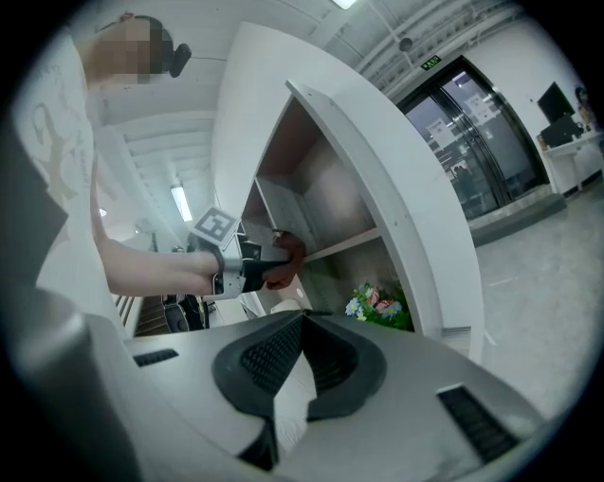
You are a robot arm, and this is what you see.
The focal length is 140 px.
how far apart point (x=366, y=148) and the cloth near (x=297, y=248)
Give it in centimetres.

Approx. 25.4 cm.

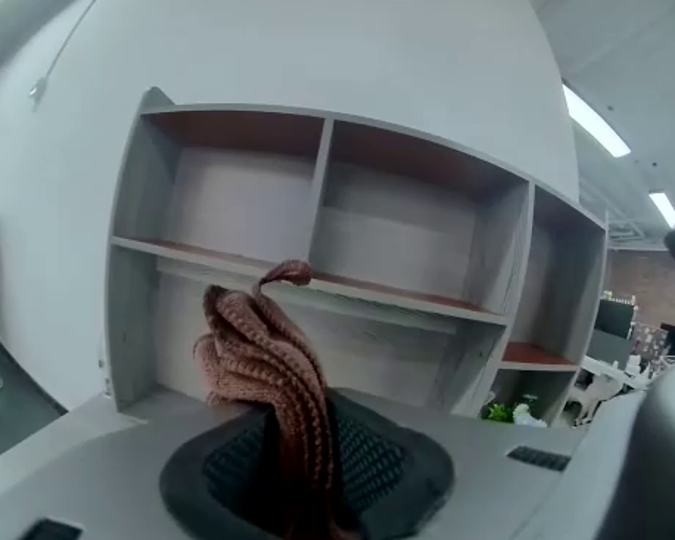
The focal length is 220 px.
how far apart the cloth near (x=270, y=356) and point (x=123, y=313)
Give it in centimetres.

Approx. 40.0 cm.

